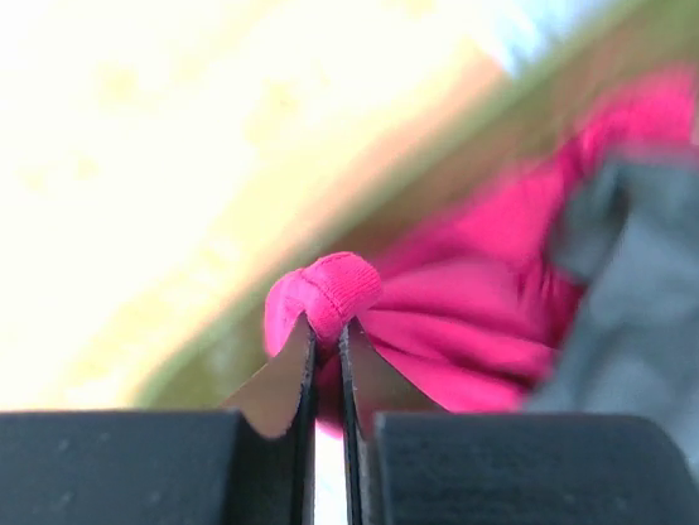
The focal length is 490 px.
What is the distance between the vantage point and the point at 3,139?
471mm

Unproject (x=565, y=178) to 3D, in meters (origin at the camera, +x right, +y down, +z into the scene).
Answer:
(0.133, -0.052, 0.303)

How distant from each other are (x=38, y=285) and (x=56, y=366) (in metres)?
0.078

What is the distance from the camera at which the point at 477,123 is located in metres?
0.353

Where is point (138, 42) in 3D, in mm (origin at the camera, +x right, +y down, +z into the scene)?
(-194, -202, 438)

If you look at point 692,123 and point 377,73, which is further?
point 377,73

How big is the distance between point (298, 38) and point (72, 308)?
309 millimetres

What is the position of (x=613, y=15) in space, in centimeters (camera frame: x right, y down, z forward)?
(18.1, -16.9, 33.4)

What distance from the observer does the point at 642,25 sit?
0.329 m

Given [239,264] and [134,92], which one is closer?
[239,264]

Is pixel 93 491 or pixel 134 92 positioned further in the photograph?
pixel 134 92

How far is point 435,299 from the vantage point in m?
0.303

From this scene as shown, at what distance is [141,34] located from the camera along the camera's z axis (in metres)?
0.437

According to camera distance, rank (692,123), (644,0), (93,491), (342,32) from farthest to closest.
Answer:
(342,32) > (644,0) > (692,123) > (93,491)

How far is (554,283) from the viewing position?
0.298 m

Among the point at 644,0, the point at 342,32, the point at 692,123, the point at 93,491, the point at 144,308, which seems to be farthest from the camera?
the point at 144,308

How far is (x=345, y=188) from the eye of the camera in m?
0.375

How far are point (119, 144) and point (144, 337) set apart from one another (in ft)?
0.576

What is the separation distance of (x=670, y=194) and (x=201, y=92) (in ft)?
1.158

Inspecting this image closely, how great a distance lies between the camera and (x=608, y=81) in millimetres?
331

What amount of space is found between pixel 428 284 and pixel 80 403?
0.329m

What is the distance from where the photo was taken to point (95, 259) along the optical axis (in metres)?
0.430

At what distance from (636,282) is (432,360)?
0.114m
